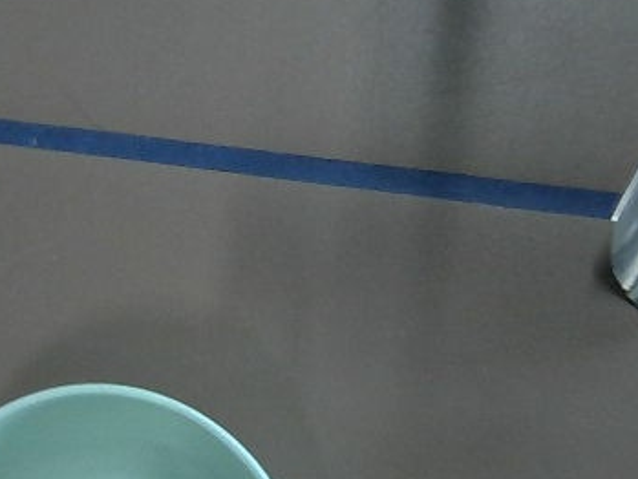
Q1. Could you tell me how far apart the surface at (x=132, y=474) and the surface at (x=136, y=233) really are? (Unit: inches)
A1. 3.6 inches

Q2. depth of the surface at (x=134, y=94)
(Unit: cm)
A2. 33.7 centimetres

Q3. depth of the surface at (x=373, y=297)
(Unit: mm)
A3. 313 millimetres

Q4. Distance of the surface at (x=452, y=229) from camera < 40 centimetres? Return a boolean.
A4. True

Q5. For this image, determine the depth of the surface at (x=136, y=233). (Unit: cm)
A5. 32.8 centimetres

